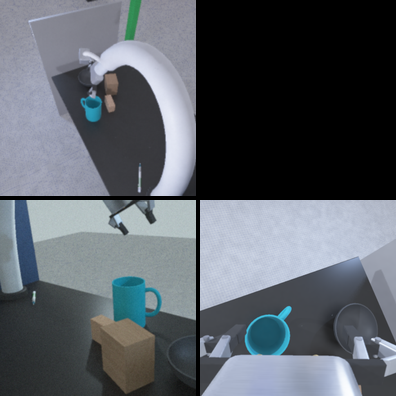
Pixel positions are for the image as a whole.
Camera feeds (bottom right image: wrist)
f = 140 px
A string stretched from the mug at (268, 334) to the bowl at (357, 319) would measure 259 mm.
Looking at the bowl at (357, 319) and the mug at (268, 334), what sits nearer the lens is the mug.
Subtracting the depth of point (296, 294) from that of point (257, 257) gives 652 mm.
From where the picture was taken, point (297, 291) is about 384 mm away.
Point (390, 259) and point (223, 205) are 1147 mm apart.
The camera sees point (390, 259) at a depth of 523 mm.
The front-to-back separation from point (223, 205) back to point (332, 203) is 271 mm.
